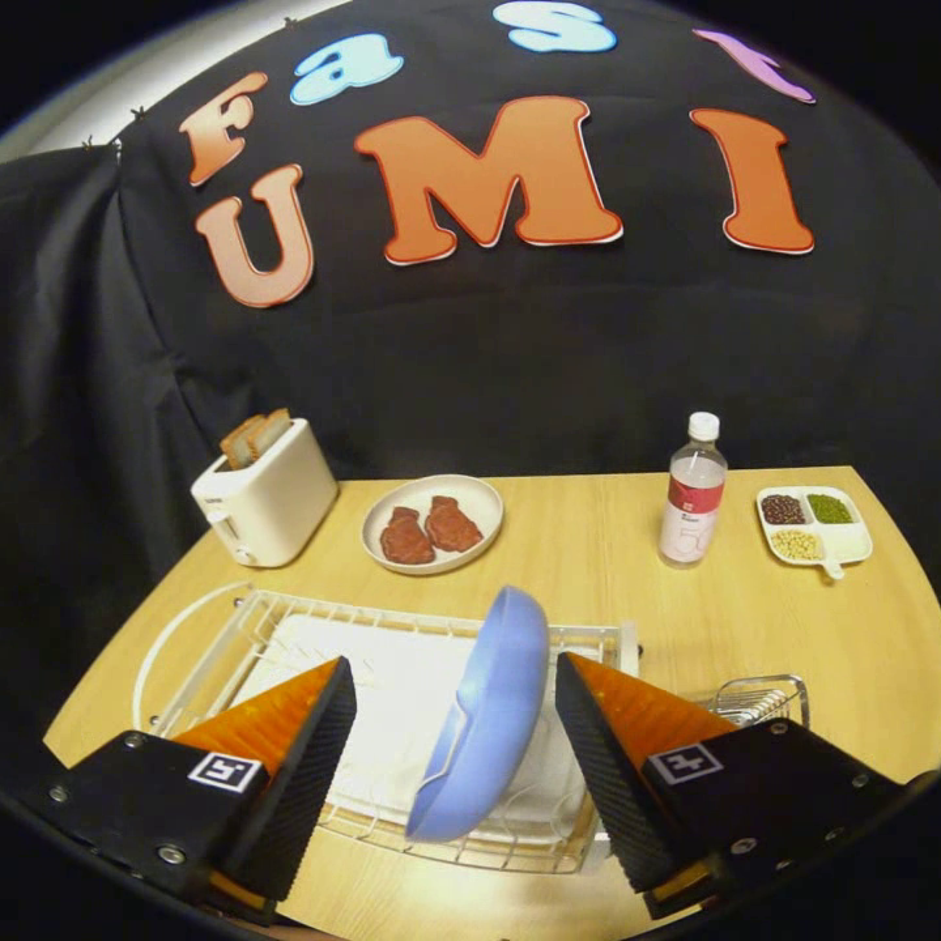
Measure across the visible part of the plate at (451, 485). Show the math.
Physical span ≈ 19.1 cm
Edges: (362, 542), (503, 507)
Span in pixels = √((503 − 362)² + (542 − 507)²) = 145 px
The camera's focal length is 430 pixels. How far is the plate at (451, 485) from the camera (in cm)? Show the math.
Depth = focal length × physical span / span in pixels = 430 × 19.1 / 145 = 56.6 cm
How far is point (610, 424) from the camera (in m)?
0.628
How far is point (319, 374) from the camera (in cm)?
74.5
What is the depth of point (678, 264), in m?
0.437
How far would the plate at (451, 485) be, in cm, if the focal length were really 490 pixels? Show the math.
Depth = focal length × physical span / span in pixels = 490 × 19.1 / 145 = 64.5 cm
